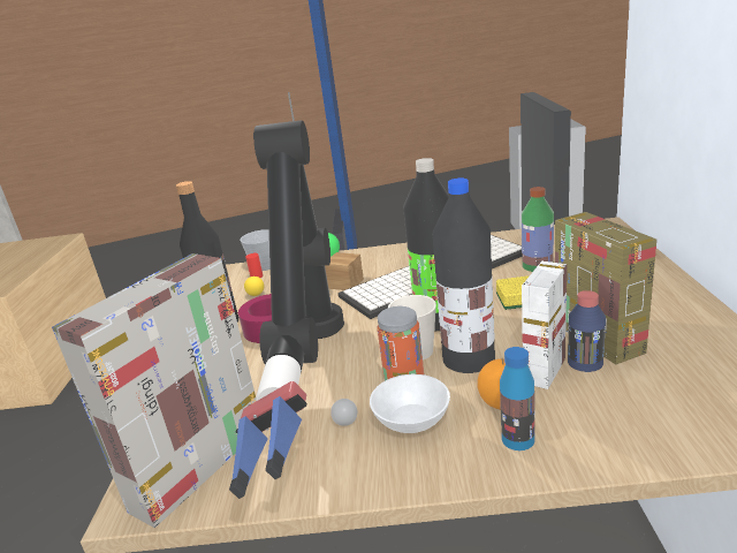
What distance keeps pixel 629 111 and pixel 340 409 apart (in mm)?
987

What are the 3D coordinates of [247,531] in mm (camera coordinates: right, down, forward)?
(-152, 320, 734)

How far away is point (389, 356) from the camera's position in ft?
2.995

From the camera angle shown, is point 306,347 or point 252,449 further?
point 306,347

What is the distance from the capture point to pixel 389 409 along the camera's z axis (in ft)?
2.896

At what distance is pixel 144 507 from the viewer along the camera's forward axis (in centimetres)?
72.8

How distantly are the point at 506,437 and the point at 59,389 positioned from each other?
219.1 cm

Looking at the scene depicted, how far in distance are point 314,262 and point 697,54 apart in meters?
0.775

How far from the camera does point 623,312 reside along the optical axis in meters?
0.890

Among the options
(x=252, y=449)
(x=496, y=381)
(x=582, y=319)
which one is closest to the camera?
(x=252, y=449)

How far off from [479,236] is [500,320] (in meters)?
0.283

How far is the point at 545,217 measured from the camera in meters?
1.201

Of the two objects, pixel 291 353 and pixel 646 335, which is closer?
pixel 291 353

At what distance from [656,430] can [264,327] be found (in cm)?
57.2

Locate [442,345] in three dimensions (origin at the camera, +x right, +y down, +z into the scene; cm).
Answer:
(12.3, 11.4, 97.1)

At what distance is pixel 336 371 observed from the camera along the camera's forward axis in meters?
1.007

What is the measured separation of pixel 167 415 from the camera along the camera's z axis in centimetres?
73.3

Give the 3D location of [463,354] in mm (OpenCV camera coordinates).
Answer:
(153, 125, 941)

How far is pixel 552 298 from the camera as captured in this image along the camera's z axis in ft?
2.757

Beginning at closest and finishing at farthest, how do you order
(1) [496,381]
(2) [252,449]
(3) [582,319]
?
(2) [252,449] → (1) [496,381] → (3) [582,319]

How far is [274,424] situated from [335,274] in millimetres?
609

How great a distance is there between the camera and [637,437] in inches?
30.69
